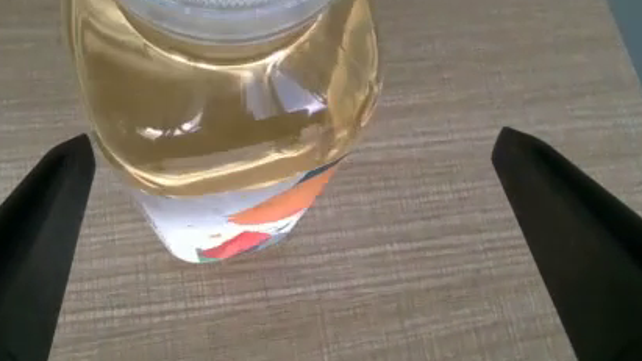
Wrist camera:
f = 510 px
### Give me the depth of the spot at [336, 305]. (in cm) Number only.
21.9

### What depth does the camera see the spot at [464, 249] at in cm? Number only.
23.8

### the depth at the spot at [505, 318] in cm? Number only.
23.5

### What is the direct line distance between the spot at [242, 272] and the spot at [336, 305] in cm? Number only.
4.2

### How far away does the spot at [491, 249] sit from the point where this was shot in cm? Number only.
24.0

